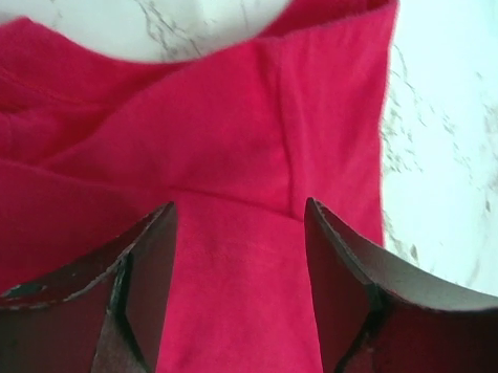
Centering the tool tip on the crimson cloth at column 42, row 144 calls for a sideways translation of 2.4 inches left.
